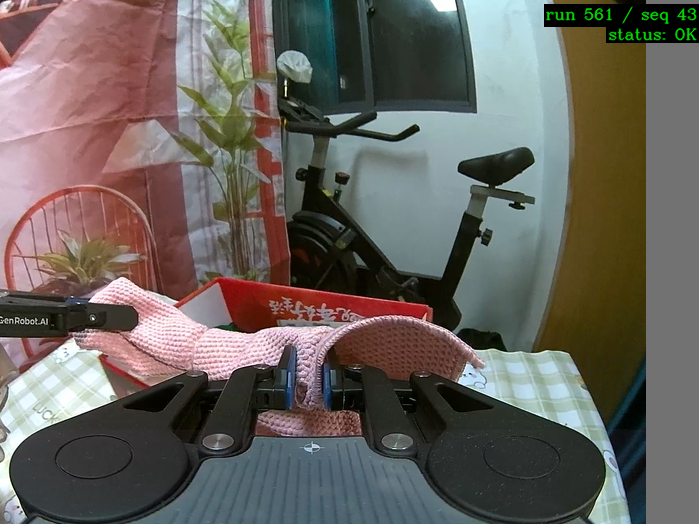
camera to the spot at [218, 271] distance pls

That's 90.7 cm.

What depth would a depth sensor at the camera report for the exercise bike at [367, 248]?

The exercise bike at [367, 248] sits about 108.3 cm away.

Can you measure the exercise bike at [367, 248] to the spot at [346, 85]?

The distance is about 91.8 cm.

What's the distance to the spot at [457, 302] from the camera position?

Approximately 120.9 cm.

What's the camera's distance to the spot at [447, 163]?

That's 108.8 cm.

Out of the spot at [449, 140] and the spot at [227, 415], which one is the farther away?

That's the spot at [449, 140].

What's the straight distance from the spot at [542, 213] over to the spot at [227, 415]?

The distance is about 118.2 cm.

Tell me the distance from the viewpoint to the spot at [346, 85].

Close to 138.5 cm.

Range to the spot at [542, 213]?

The depth is 88.5 cm.

